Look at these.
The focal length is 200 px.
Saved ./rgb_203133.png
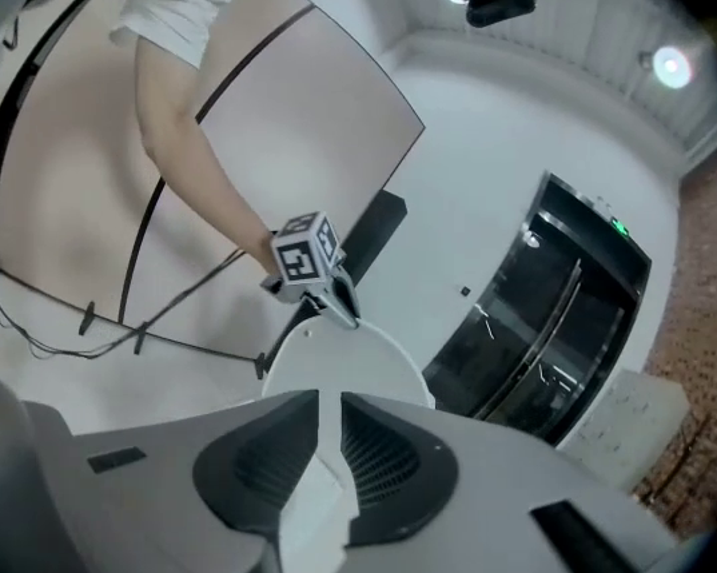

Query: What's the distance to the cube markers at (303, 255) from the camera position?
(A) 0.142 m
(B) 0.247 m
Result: B
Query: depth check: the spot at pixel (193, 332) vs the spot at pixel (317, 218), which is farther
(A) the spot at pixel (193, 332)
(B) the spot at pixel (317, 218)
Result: A
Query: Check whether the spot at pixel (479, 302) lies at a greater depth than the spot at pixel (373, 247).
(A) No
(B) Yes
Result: B
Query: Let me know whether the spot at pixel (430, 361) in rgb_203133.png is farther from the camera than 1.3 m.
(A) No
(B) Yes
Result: B
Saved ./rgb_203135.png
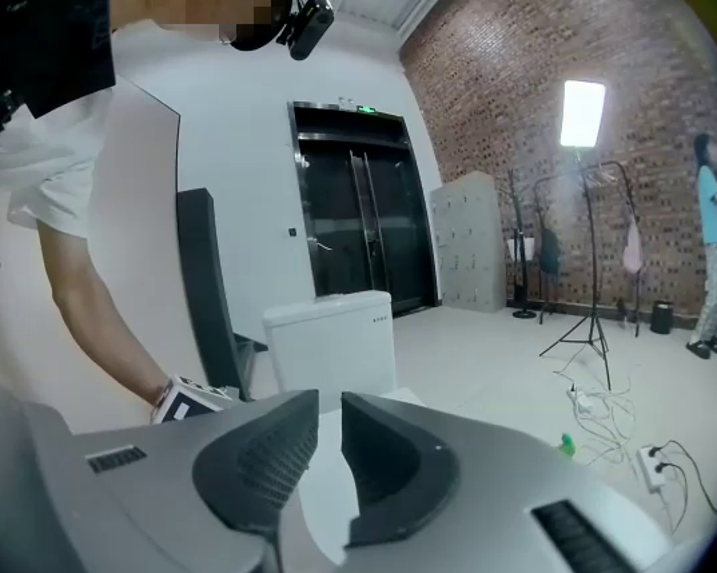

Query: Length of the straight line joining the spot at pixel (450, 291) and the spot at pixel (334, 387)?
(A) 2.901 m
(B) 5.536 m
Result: A
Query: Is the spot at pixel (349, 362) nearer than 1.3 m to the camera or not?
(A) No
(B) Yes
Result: B
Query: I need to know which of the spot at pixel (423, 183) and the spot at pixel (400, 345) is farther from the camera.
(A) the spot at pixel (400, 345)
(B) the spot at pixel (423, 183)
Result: B
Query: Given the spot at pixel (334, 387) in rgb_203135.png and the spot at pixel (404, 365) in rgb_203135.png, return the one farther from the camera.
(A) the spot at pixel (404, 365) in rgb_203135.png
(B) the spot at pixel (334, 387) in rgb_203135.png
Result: A
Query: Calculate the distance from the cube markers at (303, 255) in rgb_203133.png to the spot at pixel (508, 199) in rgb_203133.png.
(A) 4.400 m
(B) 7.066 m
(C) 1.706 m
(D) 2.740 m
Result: D
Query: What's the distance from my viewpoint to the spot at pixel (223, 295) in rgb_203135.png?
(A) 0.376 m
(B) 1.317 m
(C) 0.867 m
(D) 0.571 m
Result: C
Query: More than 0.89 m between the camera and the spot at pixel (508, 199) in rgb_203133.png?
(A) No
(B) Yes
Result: B
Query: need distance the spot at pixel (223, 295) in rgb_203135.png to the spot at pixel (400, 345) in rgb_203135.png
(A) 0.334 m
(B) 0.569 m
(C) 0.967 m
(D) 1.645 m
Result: D
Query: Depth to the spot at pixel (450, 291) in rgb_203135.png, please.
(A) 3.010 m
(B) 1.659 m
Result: A
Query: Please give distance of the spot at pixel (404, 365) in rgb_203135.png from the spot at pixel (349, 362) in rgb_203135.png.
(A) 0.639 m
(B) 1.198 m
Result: B
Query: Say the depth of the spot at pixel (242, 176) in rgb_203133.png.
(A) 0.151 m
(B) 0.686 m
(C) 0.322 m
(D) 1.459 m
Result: B
